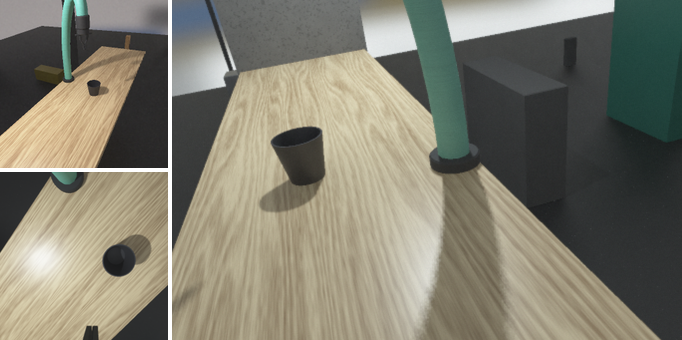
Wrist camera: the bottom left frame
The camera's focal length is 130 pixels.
Need to align with the cup at [119, 260]: what's my horizontal and vertical correction?
A: right: 63 mm, up: 11 mm B: left: 63 mm, up: 11 mm
A
Distance from the jaw tips to the cup at [119, 260] along the approach axis?
A: 200 mm B: 517 mm C: 321 mm D: 833 mm
C
